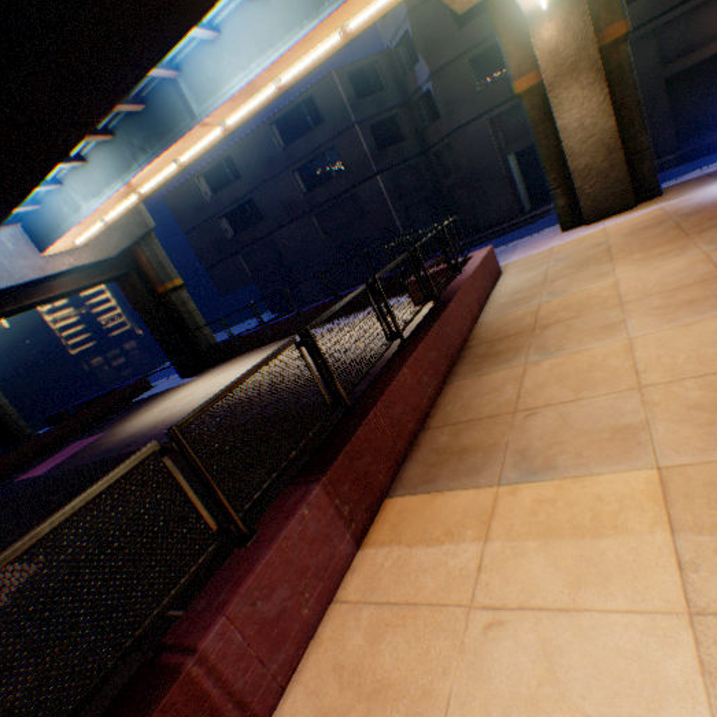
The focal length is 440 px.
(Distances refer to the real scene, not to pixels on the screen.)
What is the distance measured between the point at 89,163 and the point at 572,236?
646 inches

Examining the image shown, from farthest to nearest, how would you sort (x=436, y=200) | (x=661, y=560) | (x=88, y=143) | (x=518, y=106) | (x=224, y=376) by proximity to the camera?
(x=436, y=200)
(x=518, y=106)
(x=224, y=376)
(x=88, y=143)
(x=661, y=560)

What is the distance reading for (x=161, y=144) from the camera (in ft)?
47.5

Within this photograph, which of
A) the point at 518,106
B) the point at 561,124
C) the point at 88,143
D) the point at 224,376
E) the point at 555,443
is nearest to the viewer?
the point at 555,443

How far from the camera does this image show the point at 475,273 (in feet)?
36.7

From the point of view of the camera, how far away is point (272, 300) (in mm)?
41145

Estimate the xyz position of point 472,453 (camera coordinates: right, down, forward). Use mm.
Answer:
(1459, 1211, 5438)

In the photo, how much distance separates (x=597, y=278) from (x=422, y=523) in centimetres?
723

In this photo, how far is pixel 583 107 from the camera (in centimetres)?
1299

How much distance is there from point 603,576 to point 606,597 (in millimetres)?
179

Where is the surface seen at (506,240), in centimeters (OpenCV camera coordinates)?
(732, -574, 2137)

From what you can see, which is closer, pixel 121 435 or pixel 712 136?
pixel 121 435

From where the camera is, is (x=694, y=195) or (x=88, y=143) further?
(x=88, y=143)

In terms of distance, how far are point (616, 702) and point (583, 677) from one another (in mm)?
220

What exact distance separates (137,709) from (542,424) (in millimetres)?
4690

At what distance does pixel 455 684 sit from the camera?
293cm

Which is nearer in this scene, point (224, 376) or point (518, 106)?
point (224, 376)

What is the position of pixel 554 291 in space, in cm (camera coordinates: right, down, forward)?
(446, -150, 974)

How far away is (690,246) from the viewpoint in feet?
27.6

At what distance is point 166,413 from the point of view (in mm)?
18279

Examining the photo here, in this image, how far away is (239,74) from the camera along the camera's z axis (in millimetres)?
12460

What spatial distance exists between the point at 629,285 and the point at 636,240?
3236 millimetres

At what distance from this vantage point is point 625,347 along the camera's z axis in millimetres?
6030
